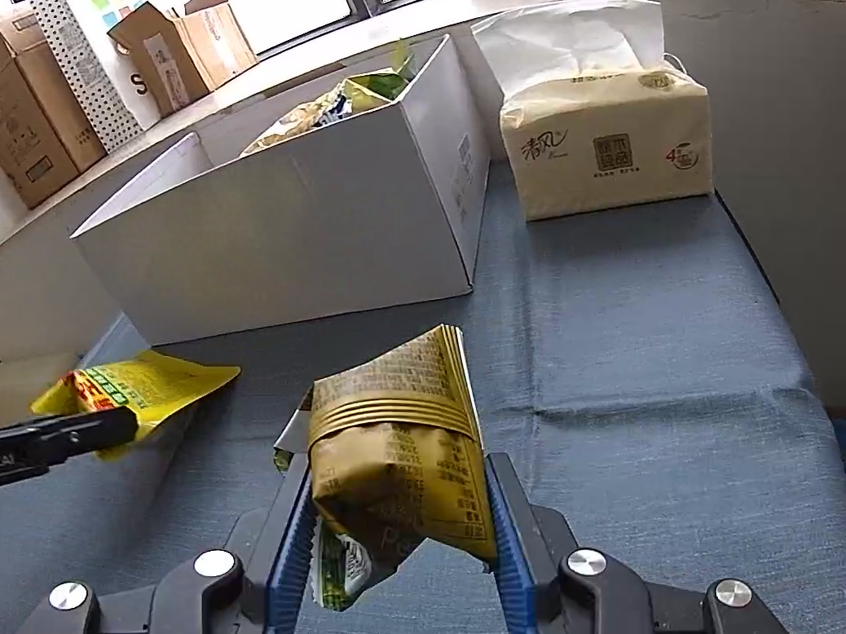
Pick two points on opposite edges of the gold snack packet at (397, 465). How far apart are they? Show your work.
Physical span: about 3.7 cm
Edge pixels: (311, 478), (481, 454)
Span in the image = sqrt((481 - 311)^2 + (478 - 454)^2) = 172 px
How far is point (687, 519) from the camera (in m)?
0.151
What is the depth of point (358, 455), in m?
0.100
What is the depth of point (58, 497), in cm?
29.6
